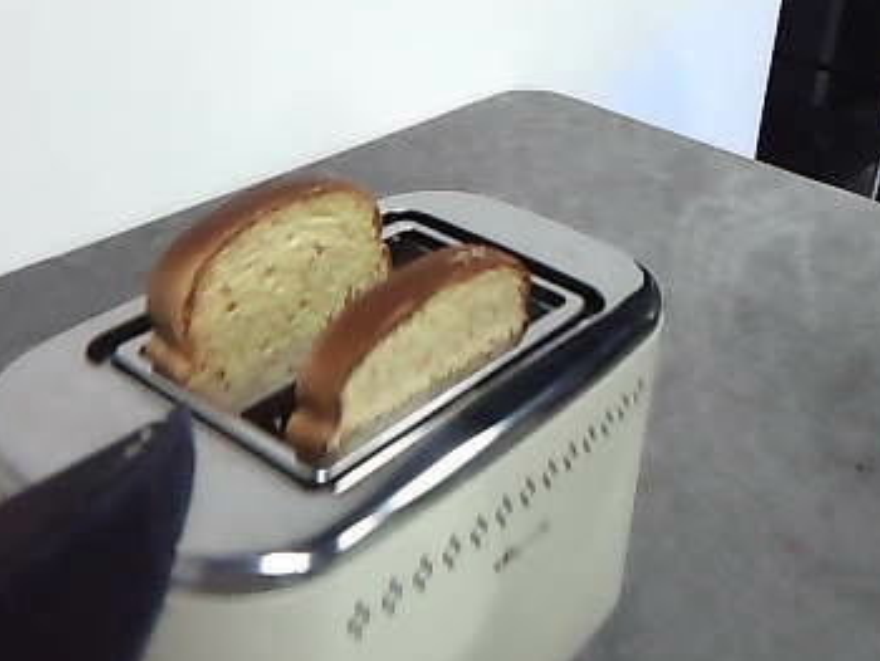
Considering the bread near (x=242, y=292) and the brown crust near (x=365, y=322), the object farther from the gripper's fingertips is the bread.
Taking the bread near (x=242, y=292) as reference, the toaster near (x=378, y=601) appears on the right side in the photo.
Sliding the brown crust near (x=365, y=322) over to the toaster near (x=378, y=601) would move it in the image in this vertical direction: down.
